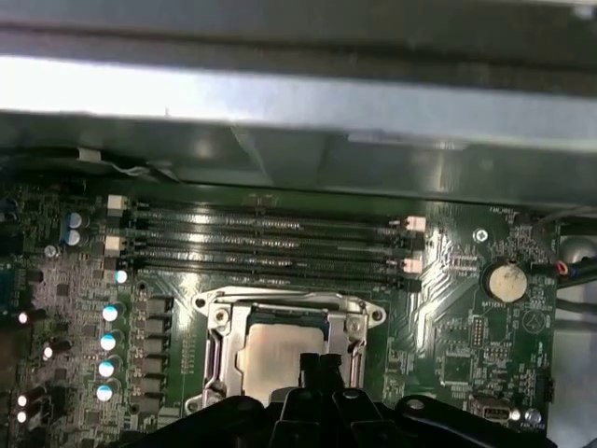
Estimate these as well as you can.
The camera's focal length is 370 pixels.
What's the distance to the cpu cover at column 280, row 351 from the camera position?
18.9cm.
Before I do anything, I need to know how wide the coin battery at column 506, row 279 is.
2.2cm.
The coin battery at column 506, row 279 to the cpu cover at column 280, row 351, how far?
12.3cm.
